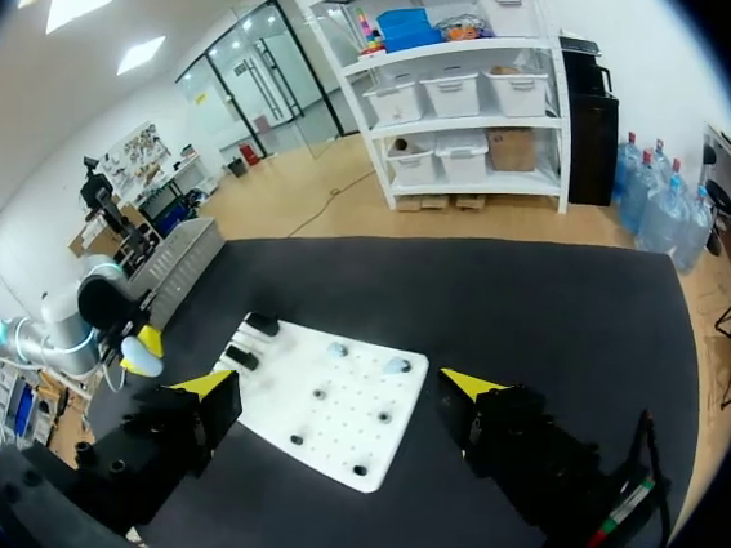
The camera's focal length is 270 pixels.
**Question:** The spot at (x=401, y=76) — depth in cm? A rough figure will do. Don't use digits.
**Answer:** One hundred thirty-nine centimetres

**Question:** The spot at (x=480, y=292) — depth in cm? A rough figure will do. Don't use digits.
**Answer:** Thirty-two centimetres

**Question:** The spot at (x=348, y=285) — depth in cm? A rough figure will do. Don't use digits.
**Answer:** Forty centimetres

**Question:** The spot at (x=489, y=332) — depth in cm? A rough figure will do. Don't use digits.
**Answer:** Twenty-eight centimetres

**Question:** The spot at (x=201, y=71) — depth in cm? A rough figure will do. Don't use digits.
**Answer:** Two hundred seventy-seven centimetres

